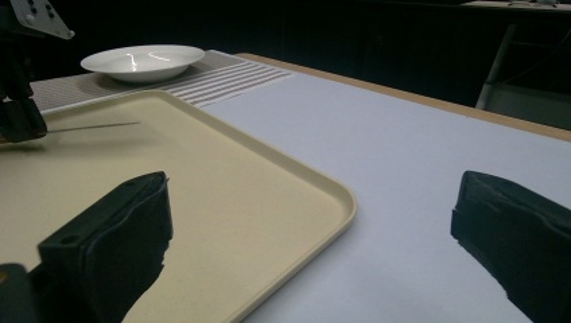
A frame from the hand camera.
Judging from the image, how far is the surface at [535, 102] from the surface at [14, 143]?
It's about 68.1 in.
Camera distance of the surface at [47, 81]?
Estimated at 20.0 in.
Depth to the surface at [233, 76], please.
Depth: 21.8 in.
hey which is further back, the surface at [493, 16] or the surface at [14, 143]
I'd go with the surface at [493, 16].
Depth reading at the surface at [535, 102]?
Its depth is about 50.8 in.
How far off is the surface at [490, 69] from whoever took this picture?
Looks like 48.6 in.
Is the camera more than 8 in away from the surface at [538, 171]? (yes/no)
yes
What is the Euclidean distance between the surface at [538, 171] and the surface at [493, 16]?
About 34.9 in.
